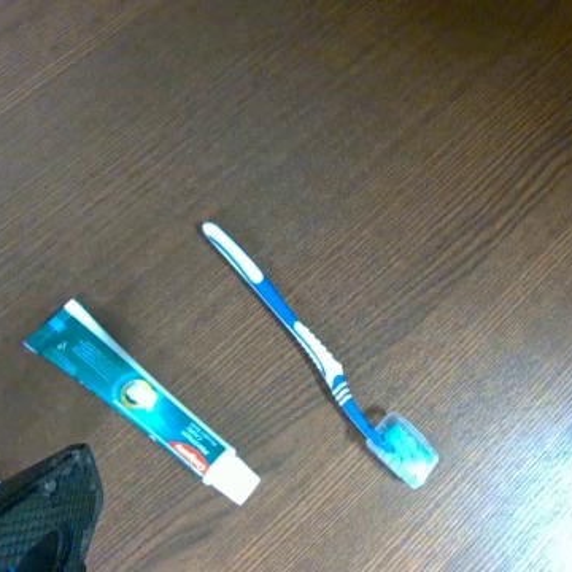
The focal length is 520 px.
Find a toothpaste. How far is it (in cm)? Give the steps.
Pixel: (72, 340)
Opposite edges: (48, 322), (258, 481)
Size in the image = √((258 − 48)² + (481 − 322)²) = 263 px
Actual size ≈ 14.4 cm
Depth = focal length × actual size ÷ size in the image = 520 × 14.4 ÷ 263 = 28.5 cm
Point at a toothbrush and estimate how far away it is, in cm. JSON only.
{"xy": [398, 444], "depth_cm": 27.1}
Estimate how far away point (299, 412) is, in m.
0.285
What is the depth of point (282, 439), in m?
0.281
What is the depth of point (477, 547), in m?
0.273
